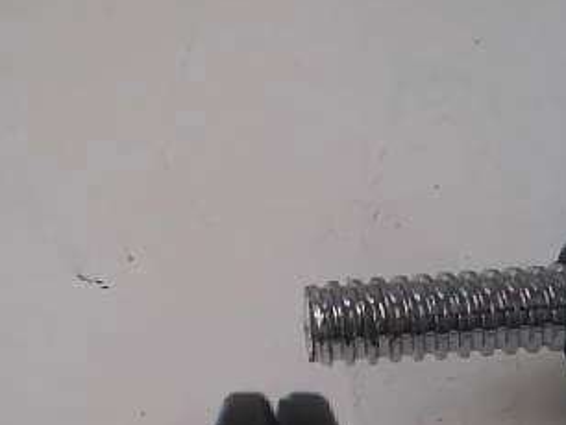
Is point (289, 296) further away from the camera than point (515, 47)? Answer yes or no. No.
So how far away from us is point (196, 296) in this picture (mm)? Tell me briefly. Approximately 317 mm.
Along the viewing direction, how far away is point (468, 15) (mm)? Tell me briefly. About 459 mm.
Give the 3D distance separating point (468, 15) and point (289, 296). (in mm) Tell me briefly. Straight line: 211 mm.
